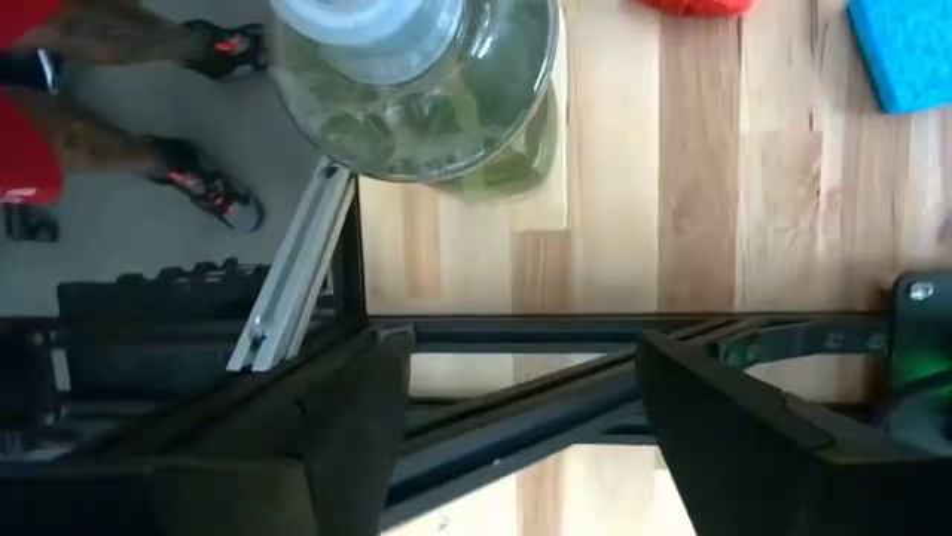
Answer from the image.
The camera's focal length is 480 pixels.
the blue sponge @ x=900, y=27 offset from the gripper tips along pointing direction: 17.9 cm.
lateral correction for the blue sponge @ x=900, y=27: Right.
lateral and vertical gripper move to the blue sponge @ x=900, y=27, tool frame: 20.2 cm to the right and 8.4 cm up.
